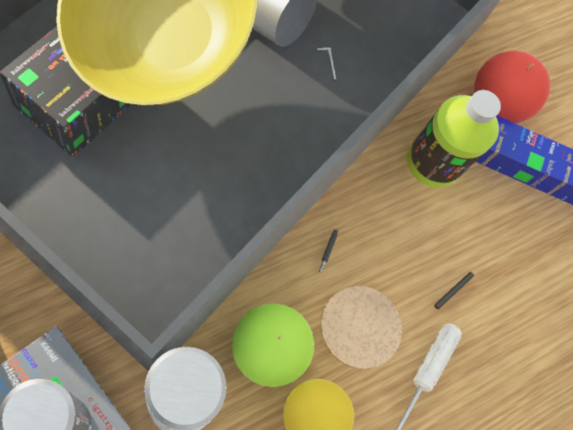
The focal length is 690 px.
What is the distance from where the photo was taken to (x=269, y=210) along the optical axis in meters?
0.75

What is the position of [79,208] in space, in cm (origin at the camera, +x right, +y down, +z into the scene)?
(-21.6, -0.7, 71.1)

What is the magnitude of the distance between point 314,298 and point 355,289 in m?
0.04

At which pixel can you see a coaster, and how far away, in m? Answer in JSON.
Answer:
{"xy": [361, 327], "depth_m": 0.718}

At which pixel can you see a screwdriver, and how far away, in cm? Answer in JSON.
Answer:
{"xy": [433, 365], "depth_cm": 70.0}

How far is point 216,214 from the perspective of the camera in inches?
28.92

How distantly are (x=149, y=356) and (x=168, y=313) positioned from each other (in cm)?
13.2

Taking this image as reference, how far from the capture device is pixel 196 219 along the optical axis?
72.9 cm

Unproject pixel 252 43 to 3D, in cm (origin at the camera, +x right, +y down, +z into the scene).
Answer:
(-4.1, -20.3, 81.5)

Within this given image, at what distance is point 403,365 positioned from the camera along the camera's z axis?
716mm

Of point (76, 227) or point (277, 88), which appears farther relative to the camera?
point (277, 88)

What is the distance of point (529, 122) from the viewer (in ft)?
2.77

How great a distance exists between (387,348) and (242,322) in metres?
0.16

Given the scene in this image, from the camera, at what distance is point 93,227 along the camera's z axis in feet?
2.32

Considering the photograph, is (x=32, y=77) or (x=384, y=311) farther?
(x=384, y=311)

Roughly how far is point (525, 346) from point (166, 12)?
518mm

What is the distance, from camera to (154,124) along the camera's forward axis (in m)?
0.76

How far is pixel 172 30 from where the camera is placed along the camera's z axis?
0.70 metres
